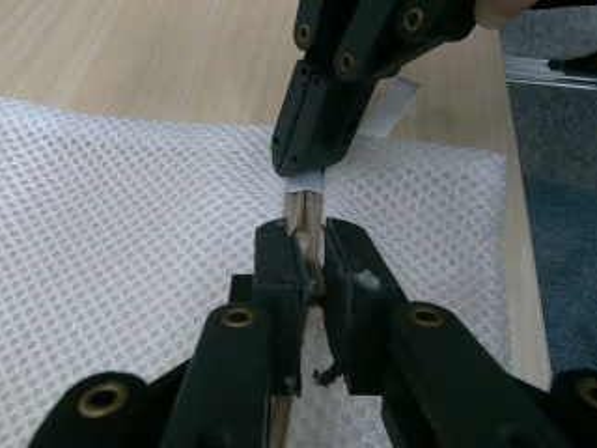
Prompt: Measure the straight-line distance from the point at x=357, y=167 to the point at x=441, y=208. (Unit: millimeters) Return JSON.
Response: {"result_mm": 33}

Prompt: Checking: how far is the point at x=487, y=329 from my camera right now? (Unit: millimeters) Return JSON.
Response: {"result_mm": 129}

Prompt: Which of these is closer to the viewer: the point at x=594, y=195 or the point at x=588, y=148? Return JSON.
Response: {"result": "point at x=594, y=195"}

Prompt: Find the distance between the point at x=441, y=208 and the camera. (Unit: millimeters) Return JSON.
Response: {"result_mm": 144}

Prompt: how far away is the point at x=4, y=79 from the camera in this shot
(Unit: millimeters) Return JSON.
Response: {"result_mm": 178}

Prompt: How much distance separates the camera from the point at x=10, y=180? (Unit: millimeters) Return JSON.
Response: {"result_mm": 150}

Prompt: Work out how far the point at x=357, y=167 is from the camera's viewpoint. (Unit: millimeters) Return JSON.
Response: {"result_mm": 151}

